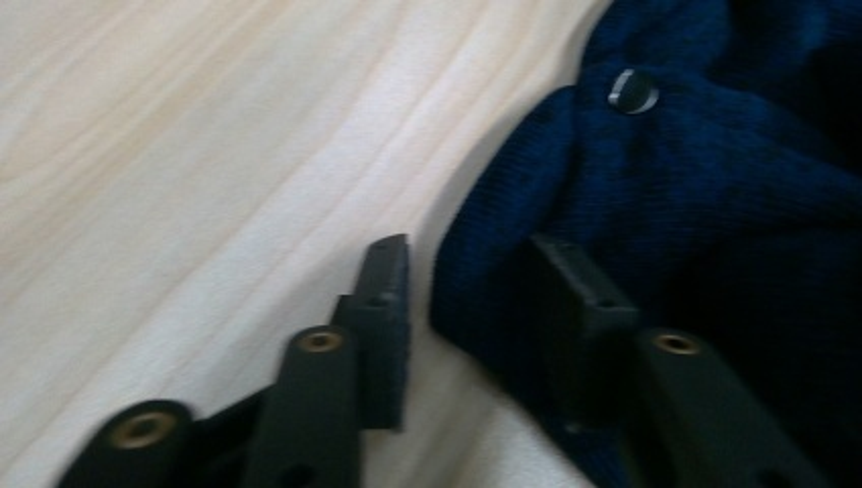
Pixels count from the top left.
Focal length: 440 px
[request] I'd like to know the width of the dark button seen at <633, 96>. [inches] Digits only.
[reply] 0.4
